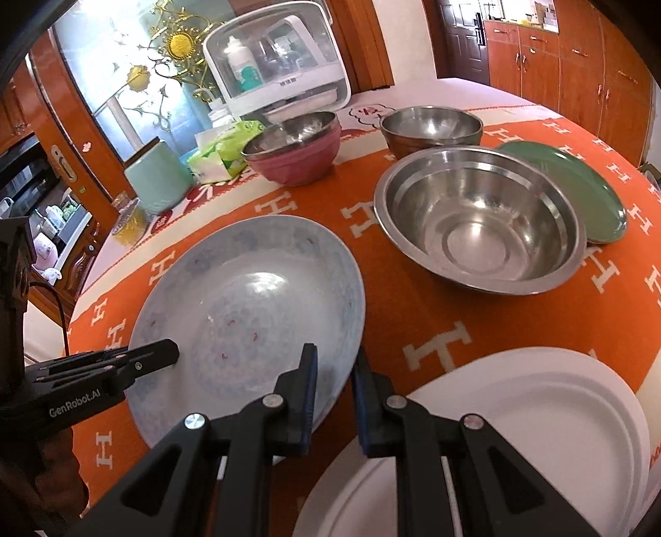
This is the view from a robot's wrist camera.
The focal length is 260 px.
**Can you tell me whether the spot at [462, 253] or the spot at [372, 466] is closer to the camera? Tell me briefly.**
I'd say the spot at [372, 466].

**Can you tell me whether the spot at [395, 410] or the spot at [251, 331] is closer to the camera? Tell me briefly.**
I'd say the spot at [395, 410].

**Can you tell me whether the spot at [239, 444] or the spot at [152, 260] is closer to the camera? Tell me briefly.**
I'd say the spot at [239, 444].

**How far does the spot at [292, 437] lie from the point of view of this shot in inches? Tell me briefly.**
The spot at [292, 437] sits about 2.4 inches away.

**Find the real distance, not the image one, between the spot at [239, 444] and the spot at [395, 410]. Give it in inches. Tell me briefly.**
It's about 1.9 inches.

